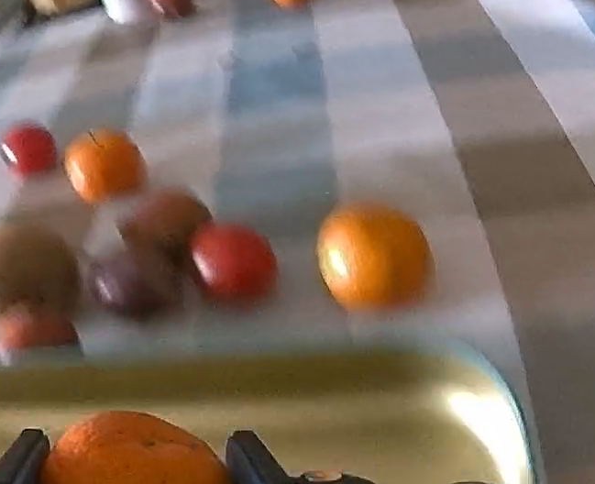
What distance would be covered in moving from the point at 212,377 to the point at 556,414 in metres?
0.126

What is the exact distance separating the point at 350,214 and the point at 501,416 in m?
0.103

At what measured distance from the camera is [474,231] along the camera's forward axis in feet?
1.004

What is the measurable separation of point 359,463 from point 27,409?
0.134 metres

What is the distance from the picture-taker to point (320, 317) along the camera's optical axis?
0.282m

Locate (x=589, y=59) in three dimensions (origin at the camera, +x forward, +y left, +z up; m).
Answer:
(0.409, -0.196, 0.118)

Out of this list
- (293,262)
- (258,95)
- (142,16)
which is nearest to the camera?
(293,262)

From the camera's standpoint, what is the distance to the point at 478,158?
347mm

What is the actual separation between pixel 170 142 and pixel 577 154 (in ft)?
0.776

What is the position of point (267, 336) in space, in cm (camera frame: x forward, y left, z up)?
(27.8, 1.2, -3.8)

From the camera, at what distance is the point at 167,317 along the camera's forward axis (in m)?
0.291

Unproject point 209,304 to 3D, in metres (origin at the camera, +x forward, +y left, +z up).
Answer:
(0.295, 0.038, -0.027)

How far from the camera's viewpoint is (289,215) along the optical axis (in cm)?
33.6

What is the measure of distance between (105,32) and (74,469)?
1.768 feet

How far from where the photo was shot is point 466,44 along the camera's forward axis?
1.459 ft

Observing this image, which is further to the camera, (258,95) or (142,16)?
(142,16)

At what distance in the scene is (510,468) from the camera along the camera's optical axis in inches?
7.80

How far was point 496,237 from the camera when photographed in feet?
0.987

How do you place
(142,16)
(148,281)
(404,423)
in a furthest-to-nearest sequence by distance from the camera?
(142,16), (148,281), (404,423)

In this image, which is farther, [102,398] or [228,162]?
[228,162]

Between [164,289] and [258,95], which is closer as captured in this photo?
[164,289]

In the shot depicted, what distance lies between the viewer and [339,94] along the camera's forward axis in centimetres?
41.7

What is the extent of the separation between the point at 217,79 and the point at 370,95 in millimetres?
114
